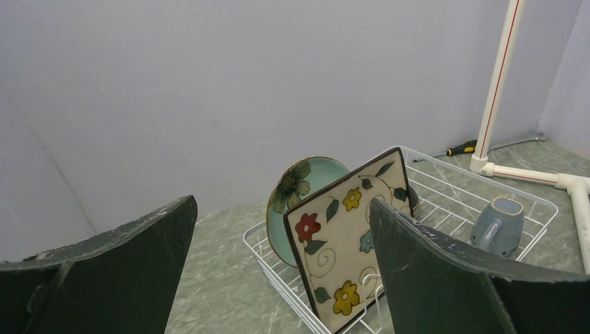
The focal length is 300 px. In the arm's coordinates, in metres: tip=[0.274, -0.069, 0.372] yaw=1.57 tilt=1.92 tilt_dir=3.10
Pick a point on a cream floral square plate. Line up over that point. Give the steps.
Cream floral square plate: pixel (326, 219)
Going straight down, the gripper lands: below the picture
Error right in the picture: about 0.028 m
Error up in the picture: about 0.183 m
Picture right, in the arm's axes = (cos(yaw), sin(yaw)) = (cos(1.57), sin(1.57)) = (0.001, 1.000)
Picture up, in the arm's axes = (-sin(yaw), cos(yaw)) = (-1.000, 0.001)
Move = error right * picture right + error up * picture up = 0.028 * (0.001, 1.000) + 0.183 * (-1.000, 0.001) = (-0.183, 0.028) m
New position = tip + move = (0.274, -0.069) + (-0.183, 0.028) = (0.091, -0.041) m
Distance to move = sqrt((-0.183)^2 + 0.028^2) = 0.185 m
Lined up already (within 0.02 m)? 0.185 >= 0.02, so no
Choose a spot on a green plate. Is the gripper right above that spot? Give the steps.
Green plate: pixel (314, 172)
Going straight down, the gripper lands: below the picture
Error right in the picture: about 0.018 m
Error up in the picture: about 0.330 m
Picture right, in the arm's axes = (cos(yaw), sin(yaw)) = (cos(1.57), sin(1.57)) = (0.001, 1.000)
Picture up, in the arm's axes = (-sin(yaw), cos(yaw)) = (-1.000, 0.001)
Move = error right * picture right + error up * picture up = 0.018 * (0.001, 1.000) + 0.330 * (-1.000, 0.001) = (-0.330, 0.018) m
New position = tip + move = (0.274, -0.069) + (-0.330, 0.018) = (-0.056, -0.051) m
Distance to move = sqrt((-0.330)^2 + 0.018^2) = 0.330 m
Lined up (within 0.02 m)? 0.330 >= 0.02, so no
